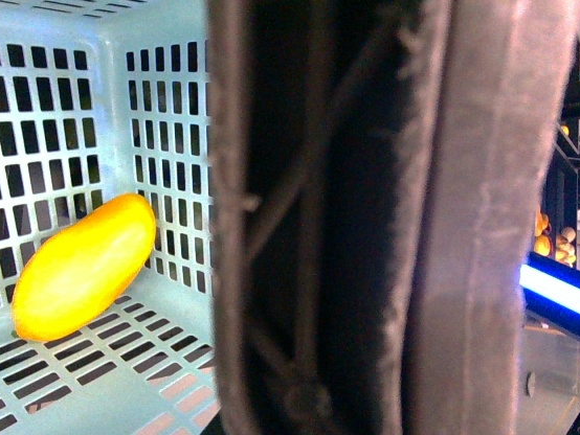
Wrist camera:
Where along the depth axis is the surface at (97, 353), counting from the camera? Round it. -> 0.27 m.
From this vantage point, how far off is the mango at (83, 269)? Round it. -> 0.28 m.
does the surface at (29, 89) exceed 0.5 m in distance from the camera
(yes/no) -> No.
